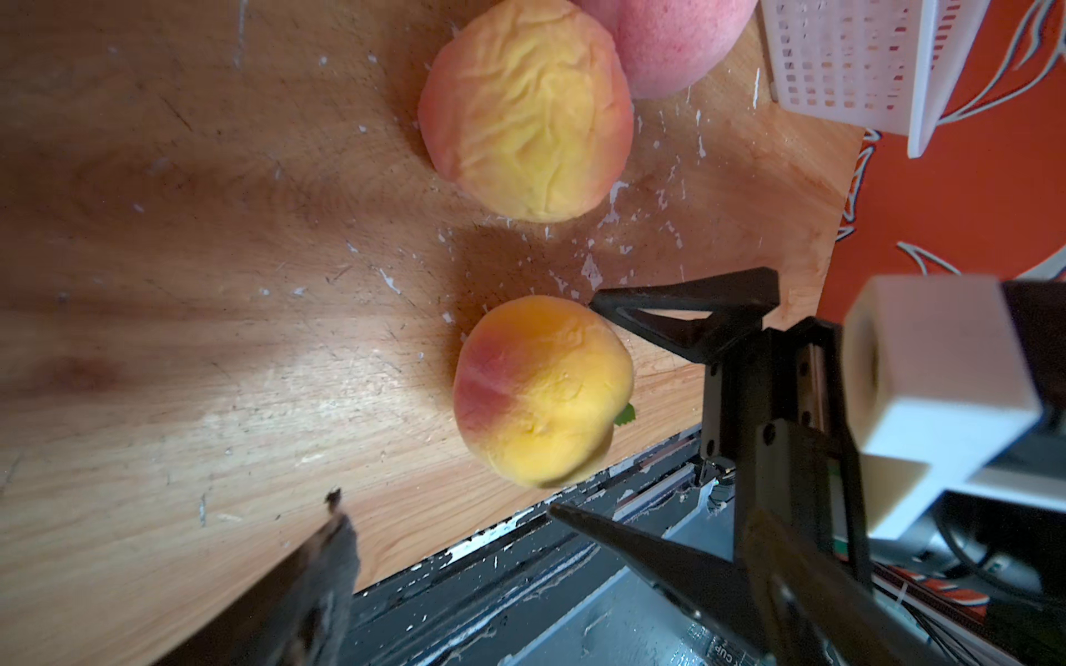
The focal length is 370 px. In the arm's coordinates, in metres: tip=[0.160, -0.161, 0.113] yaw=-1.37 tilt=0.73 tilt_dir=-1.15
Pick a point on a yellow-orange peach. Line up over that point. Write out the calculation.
Yellow-orange peach: at (541, 393)
Where the gripper would land: (393, 389)
Error right in the picture ≈ 0.031 m
Error up in the picture ≈ 0.013 m
Picture right, in the arm's axes = (cos(yaw), sin(yaw)) = (cos(-1.37), sin(-1.37)) = (0.199, -0.980)
Picture up, in the arm's axes = (-sin(yaw), cos(yaw)) = (0.980, 0.199)
Move = error right · picture right + error up · picture up = 0.031 · (0.199, -0.980) + 0.013 · (0.980, 0.199) = (0.019, -0.028) m
Goal = tip + move = (0.160, -0.161) + (0.019, -0.028) = (0.179, -0.189) m
Distance to move = √(0.019² + (-0.028)²) = 0.034 m
Lined up before moving (within 0.02 m)? 0.034 ≥ 0.02, so no
